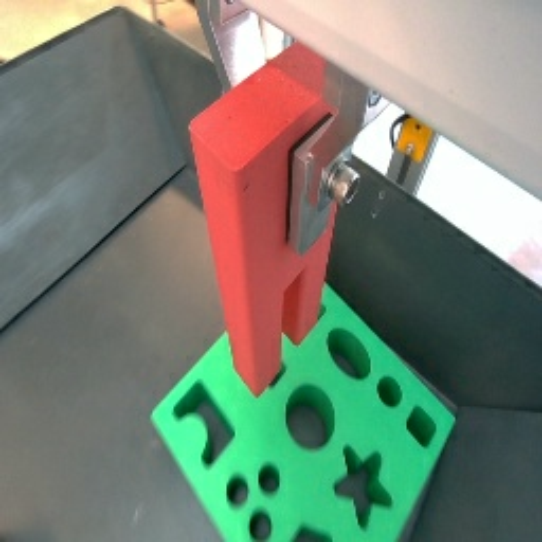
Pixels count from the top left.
(1) Please verify whether the lens is less than 13 inches from the block at [250, 276].
Solution: Yes
(2) What's the camera depth reading for the spot at [534, 411]?
Solution: That's 13.6 inches.
(3) What distance is the spot at [81, 134] from the camera at?
Solution: 19.1 inches.
(4) Camera distance of the spot at [214, 452]?
Solution: Its depth is about 14.7 inches.
(5) In this picture, how far from the camera is the spot at [170, 483]?
Solution: I'd say 14.2 inches.
(6) Using depth, how far is the spot at [430, 240] from the block at [250, 276]?
Solution: Straight line: 11.3 inches.
